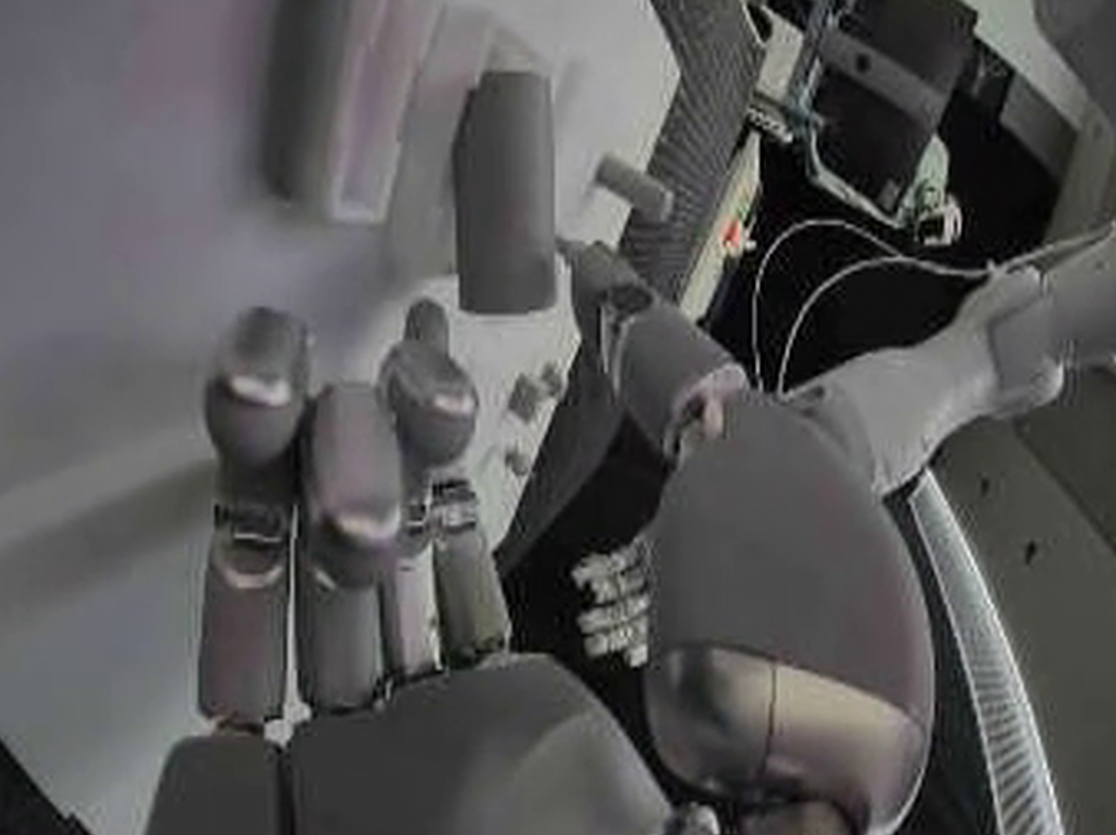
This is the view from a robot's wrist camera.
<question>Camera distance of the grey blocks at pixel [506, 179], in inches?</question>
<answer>4.8 inches</answer>
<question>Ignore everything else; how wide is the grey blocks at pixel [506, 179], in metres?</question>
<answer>0.030 metres</answer>
